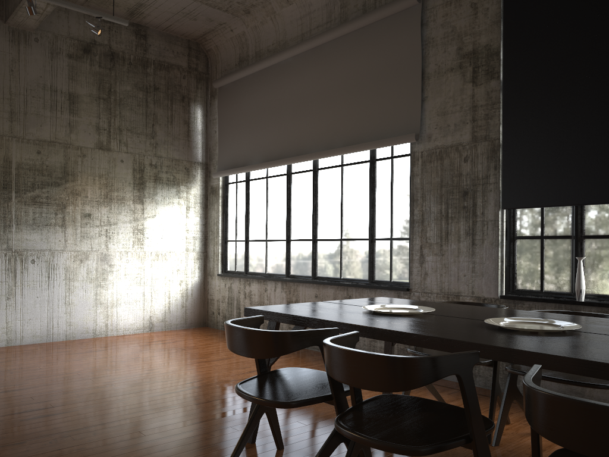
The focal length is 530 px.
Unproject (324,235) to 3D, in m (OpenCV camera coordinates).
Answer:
(0.29, -0.15, 7.62)

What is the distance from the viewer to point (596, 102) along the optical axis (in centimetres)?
481

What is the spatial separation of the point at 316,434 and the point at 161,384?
85.4 inches

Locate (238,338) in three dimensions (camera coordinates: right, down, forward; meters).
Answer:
(-0.39, 0.55, 3.10)

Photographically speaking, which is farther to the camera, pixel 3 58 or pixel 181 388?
pixel 3 58

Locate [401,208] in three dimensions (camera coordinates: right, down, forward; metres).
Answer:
(1.21, -0.46, 6.58)

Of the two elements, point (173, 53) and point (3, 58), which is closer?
point (3, 58)

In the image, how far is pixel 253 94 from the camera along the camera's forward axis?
874 centimetres

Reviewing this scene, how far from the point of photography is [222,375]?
6.04m

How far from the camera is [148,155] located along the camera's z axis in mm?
9077

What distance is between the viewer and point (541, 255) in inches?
207

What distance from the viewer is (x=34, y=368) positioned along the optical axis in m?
6.27

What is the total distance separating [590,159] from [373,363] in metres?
3.67

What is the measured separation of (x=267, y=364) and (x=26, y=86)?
6.37 meters

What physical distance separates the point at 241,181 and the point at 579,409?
8.01 m

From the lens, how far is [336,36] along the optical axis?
23.5 ft

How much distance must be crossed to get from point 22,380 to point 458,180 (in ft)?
17.2

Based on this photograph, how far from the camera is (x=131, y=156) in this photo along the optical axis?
29.1 ft

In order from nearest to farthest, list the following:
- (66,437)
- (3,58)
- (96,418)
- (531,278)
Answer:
(66,437), (96,418), (531,278), (3,58)

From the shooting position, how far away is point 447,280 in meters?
5.94

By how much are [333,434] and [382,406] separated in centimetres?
39

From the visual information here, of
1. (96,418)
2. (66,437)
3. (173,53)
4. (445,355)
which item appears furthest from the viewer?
(173,53)
